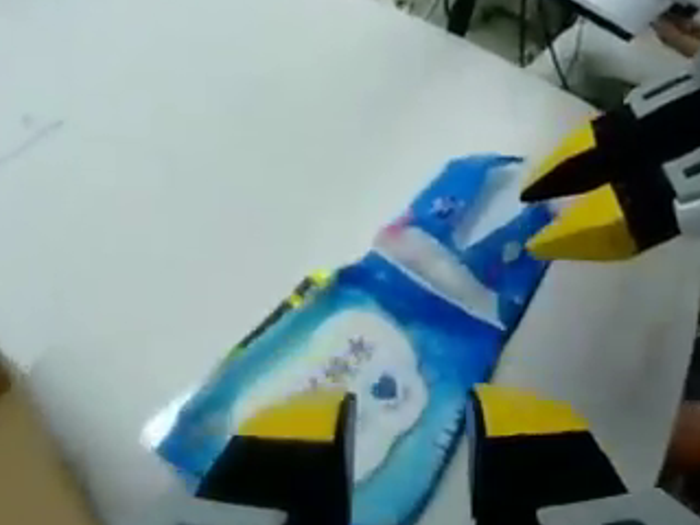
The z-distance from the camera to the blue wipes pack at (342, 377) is 23.9 centimetres.
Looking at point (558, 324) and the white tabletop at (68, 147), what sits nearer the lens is point (558, 324).
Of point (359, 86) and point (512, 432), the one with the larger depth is point (359, 86).
